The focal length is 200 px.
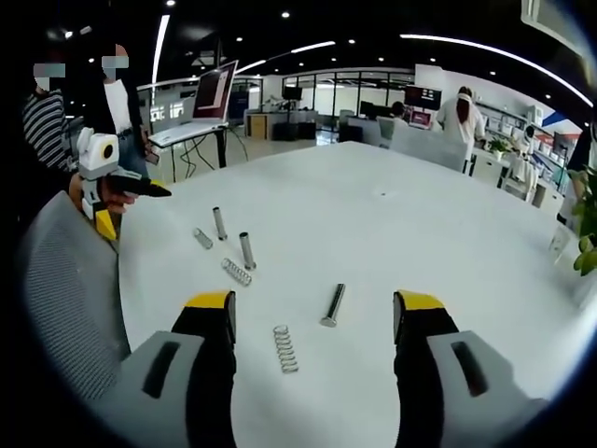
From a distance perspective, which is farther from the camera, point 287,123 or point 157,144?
point 287,123

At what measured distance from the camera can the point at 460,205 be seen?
19.87 inches

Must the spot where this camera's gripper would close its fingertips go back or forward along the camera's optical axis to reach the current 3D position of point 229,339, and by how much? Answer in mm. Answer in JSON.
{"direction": "back", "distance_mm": 51}

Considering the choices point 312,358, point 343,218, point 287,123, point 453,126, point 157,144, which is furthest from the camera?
point 287,123

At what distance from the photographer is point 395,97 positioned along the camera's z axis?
3.966 m

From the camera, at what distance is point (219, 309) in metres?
0.081

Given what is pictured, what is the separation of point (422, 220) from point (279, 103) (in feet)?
16.866

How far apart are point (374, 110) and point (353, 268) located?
3.855 meters

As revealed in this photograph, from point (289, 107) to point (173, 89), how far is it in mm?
3609

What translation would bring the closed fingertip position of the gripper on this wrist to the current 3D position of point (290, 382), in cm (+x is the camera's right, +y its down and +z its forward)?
(-1.9, 9.2, 0.8)

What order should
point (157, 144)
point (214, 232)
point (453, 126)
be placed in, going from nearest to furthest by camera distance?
point (214, 232) < point (157, 144) < point (453, 126)

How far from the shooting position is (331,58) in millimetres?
4128

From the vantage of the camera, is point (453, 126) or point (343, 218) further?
point (453, 126)

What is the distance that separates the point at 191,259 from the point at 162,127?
597.5 cm

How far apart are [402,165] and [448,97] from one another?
367.5 cm

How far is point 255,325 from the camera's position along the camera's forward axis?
7.48 inches

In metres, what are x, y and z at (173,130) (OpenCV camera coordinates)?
(-0.583, -0.373, 0.665)

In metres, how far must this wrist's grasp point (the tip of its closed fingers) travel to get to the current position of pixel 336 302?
0.107

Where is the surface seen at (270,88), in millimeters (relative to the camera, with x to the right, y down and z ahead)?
(-1086, -3749, 4907)

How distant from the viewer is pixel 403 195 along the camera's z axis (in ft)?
1.792

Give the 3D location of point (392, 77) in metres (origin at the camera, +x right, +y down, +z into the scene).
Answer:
(2.131, -3.429, 3.724)

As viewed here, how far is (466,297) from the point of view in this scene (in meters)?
0.206

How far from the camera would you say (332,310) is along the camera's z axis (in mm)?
208

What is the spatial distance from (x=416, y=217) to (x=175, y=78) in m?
6.490

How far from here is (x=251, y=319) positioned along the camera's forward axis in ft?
0.644

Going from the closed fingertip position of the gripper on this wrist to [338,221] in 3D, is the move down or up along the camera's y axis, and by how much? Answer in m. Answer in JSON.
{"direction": "up", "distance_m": 0.049}

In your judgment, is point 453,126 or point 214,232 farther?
point 453,126
